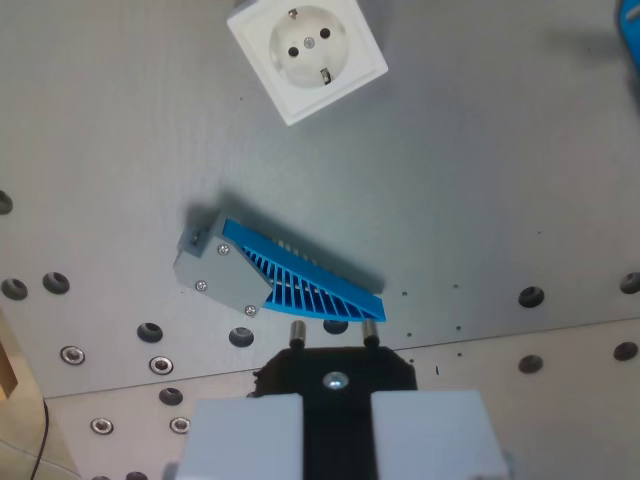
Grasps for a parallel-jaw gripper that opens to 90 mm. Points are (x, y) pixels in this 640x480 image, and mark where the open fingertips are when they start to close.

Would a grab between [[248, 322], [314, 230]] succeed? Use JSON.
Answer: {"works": true}

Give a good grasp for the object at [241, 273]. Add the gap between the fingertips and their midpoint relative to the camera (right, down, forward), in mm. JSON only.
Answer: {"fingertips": [[263, 311], [308, 245]], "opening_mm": 61, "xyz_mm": [-24, 18, 410]}

